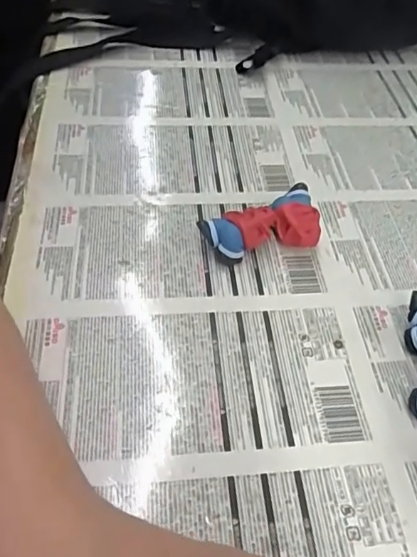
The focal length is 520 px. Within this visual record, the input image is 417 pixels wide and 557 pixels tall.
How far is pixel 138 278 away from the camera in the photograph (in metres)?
0.317

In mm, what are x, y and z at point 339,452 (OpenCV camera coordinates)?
(64, 85, 253)

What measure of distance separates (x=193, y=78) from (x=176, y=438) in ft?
1.128

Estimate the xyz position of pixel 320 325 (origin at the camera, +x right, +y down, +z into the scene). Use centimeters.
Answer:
(6.6, 2.8, 30.4)

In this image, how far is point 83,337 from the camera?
0.290 m

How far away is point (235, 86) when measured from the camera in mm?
476

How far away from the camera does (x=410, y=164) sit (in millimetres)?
410

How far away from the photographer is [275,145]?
420mm

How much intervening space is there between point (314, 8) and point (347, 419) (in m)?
0.422

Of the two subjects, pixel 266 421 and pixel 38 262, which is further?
pixel 38 262

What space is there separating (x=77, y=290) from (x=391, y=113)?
321mm

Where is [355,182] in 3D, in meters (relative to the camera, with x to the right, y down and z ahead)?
(0.111, -0.072, 0.391)

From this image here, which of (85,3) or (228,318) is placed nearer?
(228,318)

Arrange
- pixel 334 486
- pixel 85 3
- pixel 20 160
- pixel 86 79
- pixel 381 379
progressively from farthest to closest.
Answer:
pixel 85 3
pixel 86 79
pixel 20 160
pixel 381 379
pixel 334 486

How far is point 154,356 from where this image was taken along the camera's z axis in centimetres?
28.4

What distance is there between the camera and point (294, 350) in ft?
0.958

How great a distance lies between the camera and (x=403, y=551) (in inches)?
8.85

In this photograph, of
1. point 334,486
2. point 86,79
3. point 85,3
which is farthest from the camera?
point 85,3

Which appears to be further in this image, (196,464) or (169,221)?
(169,221)

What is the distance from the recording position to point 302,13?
0.513m

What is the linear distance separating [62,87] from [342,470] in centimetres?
38.5

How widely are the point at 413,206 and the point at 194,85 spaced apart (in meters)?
0.225

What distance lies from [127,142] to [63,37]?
0.607 feet
